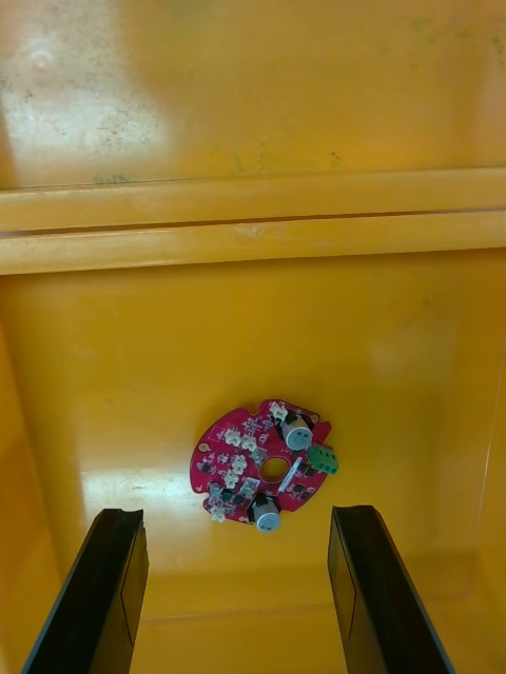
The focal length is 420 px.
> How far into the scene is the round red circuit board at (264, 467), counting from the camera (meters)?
Approximately 0.265 metres
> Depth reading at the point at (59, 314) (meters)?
Approximately 0.236 metres
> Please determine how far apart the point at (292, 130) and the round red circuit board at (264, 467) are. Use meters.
Approximately 0.199 metres
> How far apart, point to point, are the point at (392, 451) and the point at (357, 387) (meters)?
Approximately 0.054 metres
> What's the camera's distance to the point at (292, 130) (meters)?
Approximately 0.214 metres
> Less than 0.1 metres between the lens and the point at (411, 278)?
No
